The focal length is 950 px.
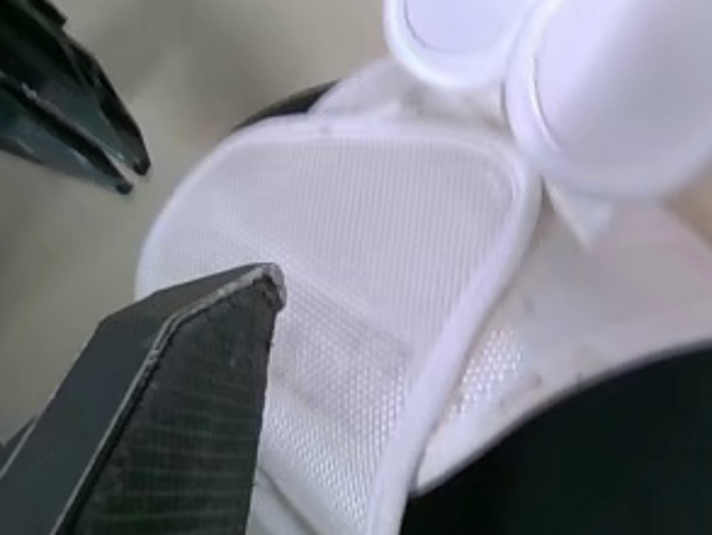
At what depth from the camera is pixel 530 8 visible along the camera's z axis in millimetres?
167

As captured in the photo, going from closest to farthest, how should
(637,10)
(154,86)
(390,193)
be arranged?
(637,10)
(390,193)
(154,86)

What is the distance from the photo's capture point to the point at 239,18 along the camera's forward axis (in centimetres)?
31.4

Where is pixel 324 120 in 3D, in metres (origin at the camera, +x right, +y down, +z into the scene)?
(-0.007, -0.032, 0.210)

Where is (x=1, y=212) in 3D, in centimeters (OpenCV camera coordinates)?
(-12.7, -2.0, 36.9)

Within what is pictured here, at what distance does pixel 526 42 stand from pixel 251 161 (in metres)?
0.077

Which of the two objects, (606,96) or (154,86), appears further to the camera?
(154,86)

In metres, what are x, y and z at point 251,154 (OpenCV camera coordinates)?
(-0.023, -0.025, 0.218)

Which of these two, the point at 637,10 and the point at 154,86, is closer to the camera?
the point at 637,10

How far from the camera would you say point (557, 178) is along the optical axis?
6.23 inches

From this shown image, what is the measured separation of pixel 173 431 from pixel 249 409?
0.020 meters

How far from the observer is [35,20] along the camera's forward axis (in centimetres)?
26.4

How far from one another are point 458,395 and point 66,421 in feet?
0.317

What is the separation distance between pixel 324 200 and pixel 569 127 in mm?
60

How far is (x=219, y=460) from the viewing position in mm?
89

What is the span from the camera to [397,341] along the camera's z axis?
0.556ft

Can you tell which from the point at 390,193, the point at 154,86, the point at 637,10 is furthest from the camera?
the point at 154,86

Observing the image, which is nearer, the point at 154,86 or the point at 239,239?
the point at 239,239

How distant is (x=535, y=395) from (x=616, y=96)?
0.166ft

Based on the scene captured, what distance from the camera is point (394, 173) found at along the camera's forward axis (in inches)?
7.47

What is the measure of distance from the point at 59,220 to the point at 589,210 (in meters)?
0.228

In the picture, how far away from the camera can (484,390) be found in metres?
0.159

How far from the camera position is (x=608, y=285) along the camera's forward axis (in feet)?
0.538
